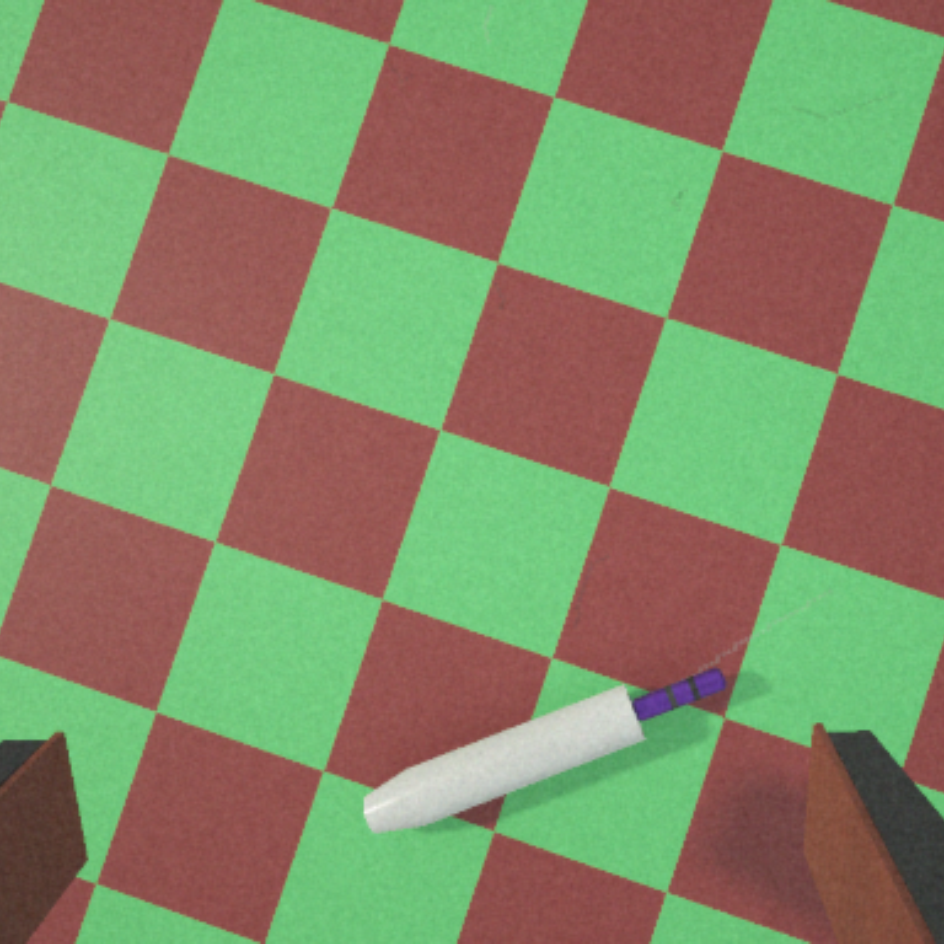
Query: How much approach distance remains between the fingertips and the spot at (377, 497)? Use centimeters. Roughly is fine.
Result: 6 cm
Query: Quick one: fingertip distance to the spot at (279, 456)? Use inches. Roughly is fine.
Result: 3 in
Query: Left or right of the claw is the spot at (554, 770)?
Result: Right
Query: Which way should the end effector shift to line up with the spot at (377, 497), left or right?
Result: Left
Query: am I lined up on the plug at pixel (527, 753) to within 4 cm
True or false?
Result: True
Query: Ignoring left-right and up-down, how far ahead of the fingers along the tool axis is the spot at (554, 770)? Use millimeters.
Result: 38 mm
